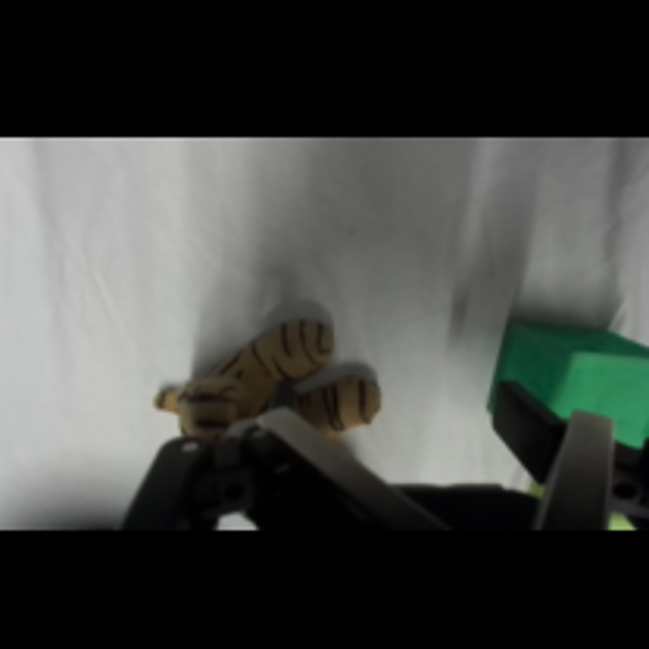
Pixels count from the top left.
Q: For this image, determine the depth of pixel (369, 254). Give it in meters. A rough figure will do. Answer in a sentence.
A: Pixel (369, 254) sits about 0.20 m away.
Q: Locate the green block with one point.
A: (585, 375)
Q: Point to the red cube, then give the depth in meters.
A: The camera can't see the red cube from here.
